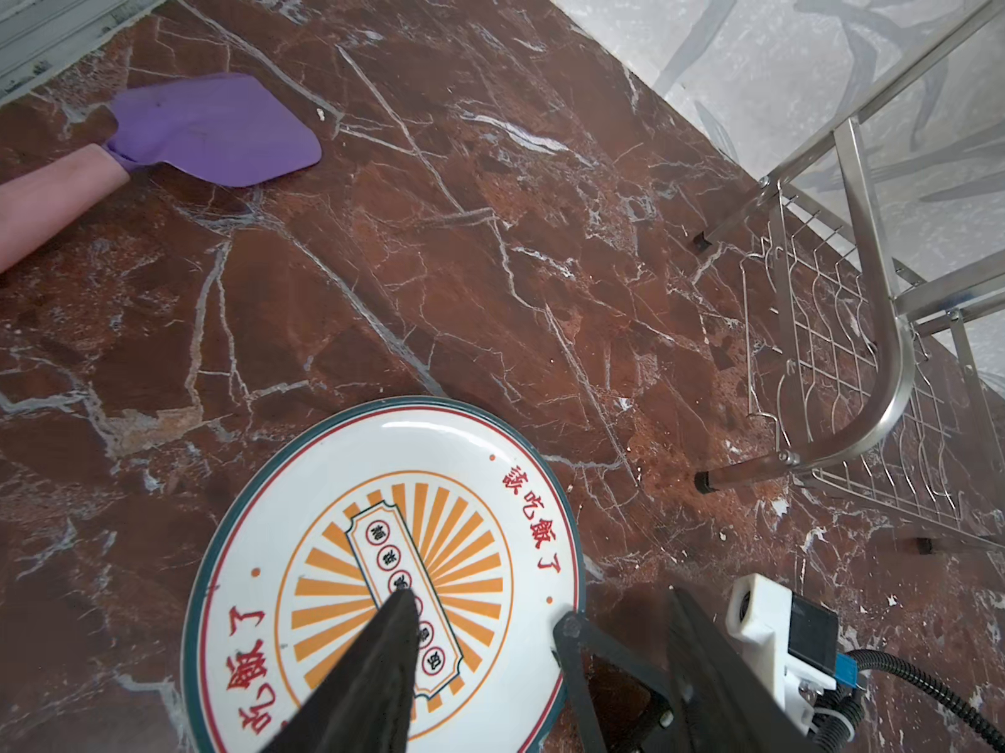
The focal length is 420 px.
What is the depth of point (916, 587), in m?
0.425
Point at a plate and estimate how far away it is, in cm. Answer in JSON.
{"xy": [409, 495], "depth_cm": 22.4}
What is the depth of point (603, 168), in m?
0.399
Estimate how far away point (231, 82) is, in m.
0.250
